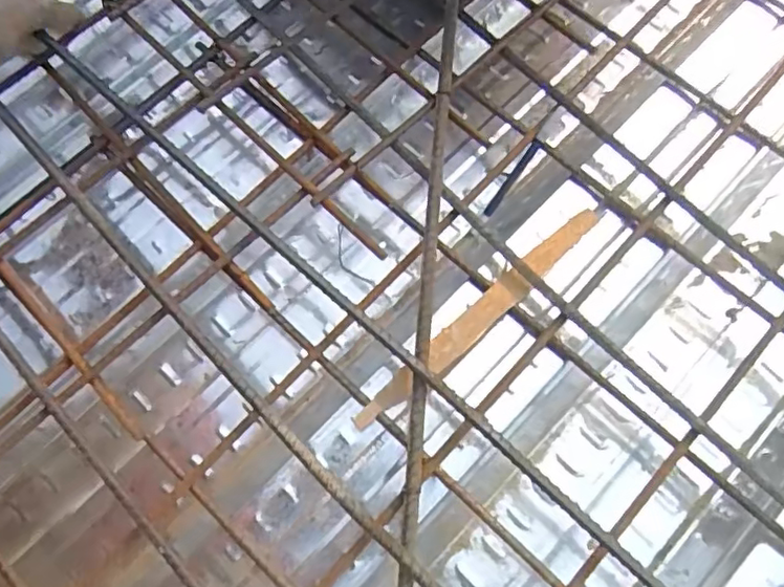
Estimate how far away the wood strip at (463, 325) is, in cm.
55.9
